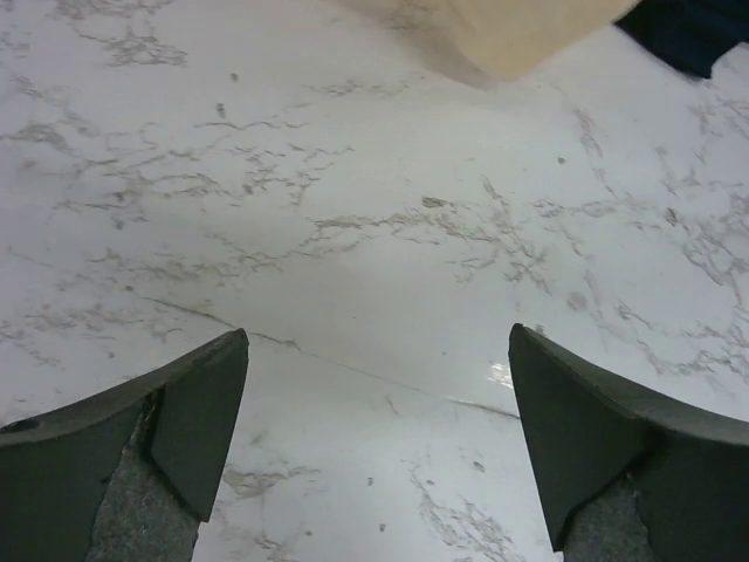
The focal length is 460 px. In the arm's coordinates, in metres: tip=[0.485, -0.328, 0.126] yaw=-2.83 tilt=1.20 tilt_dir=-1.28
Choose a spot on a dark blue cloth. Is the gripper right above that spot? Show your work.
Dark blue cloth: pixel (691, 34)
Spot straight below the gripper: (366, 378)
Gap right in the image ≈ 0.236 m
Gap up in the image ≈ 0.247 m
Image right, in the arm's axes = (cos(yaw), sin(yaw)) = (cos(-2.83), sin(-2.83)) = (-0.952, -0.307)
Image up, in the arm's axes = (-sin(yaw), cos(yaw)) = (0.307, -0.952)
Move = gap right × image right + gap up × image up = 0.236 × (-0.952, -0.307) + 0.247 × (0.307, -0.952) = (-0.149, -0.308) m
New position = tip + move = (0.485, -0.328) + (-0.149, -0.308) = (0.336, -0.636) m
Distance to move = √((-0.149)² + (-0.308)²) = 0.342 m
Lined up (within 0.02 m)? 0.342 ≥ 0.02, so no
